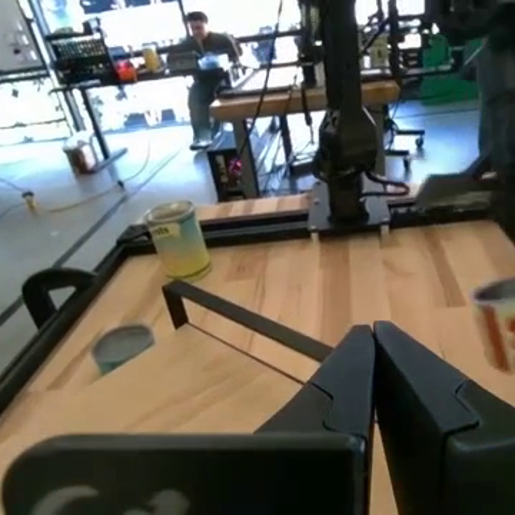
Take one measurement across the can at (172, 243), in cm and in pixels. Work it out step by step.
Actual size ≈ 6.3 cm
Edge pixels: (156, 249), (201, 234)
Size in the image = √((201 - 156)² + (249 - 234)²) = 47 px
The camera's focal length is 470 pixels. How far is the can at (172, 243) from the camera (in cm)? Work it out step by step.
Depth = focal length · actual size / size in the image = 470 · 6.3 / 47 = 63.0 cm
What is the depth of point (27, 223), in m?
3.259
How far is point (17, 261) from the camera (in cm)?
273.0
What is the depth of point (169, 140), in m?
4.416
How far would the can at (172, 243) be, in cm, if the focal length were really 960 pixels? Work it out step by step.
Depth = focal length · actual size / size in the image = 960 · 6.3 / 47 = 128.7 cm
